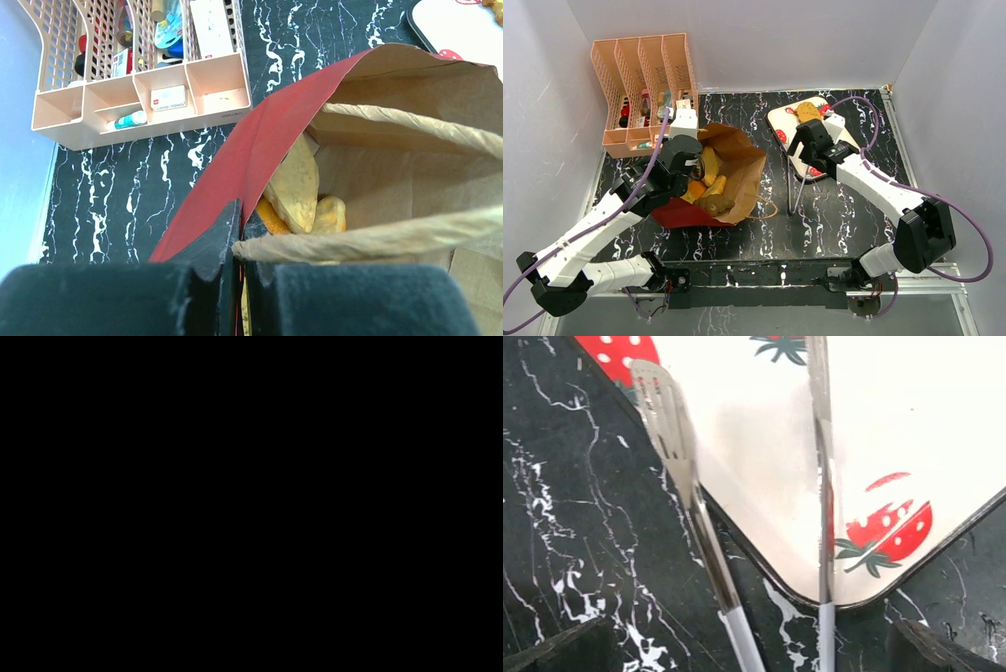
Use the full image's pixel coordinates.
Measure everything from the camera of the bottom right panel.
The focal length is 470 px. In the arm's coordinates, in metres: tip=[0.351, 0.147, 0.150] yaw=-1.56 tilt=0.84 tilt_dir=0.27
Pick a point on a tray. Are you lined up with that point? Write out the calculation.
Tray: pixel (965, 441)
Where the gripper would land if lowered straight down: (814, 590)
Gap right in the picture ≈ 0.080 m
Gap up in the picture ≈ 0.082 m
Picture right, in the arm's axes = (cos(yaw), sin(yaw)) = (cos(-1.56), sin(-1.56)) = (0.011, -1.000)
Picture up, in the arm's axes = (-sin(yaw), cos(yaw)) = (1.000, 0.011)
Move = gap right × picture right + gap up × picture up = 0.080 × (0.011, -1.000) + 0.082 × (1.000, 0.011) = (0.083, -0.079) m
Goal = tip + move = (0.351, 0.147) + (0.083, -0.079) = (0.434, 0.068) m
Length of the move = √(0.083² + (-0.079)²) = 0.115 m
Lined up (within 0.02 m)? 0.115 ≥ 0.02, so no
